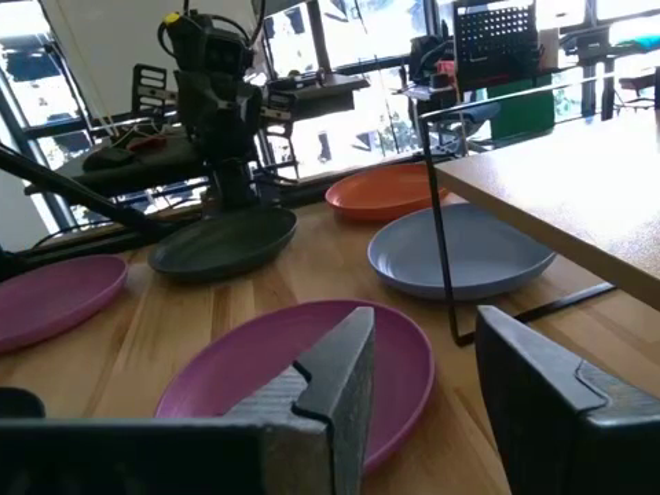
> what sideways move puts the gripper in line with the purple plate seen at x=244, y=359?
Left: 12.9 centimetres.
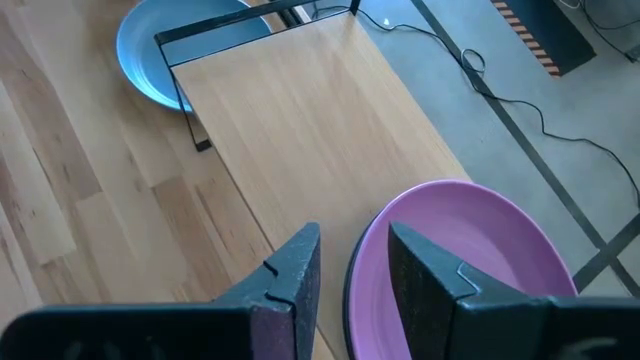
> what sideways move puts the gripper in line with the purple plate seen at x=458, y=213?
Right: 9.9 centimetres.
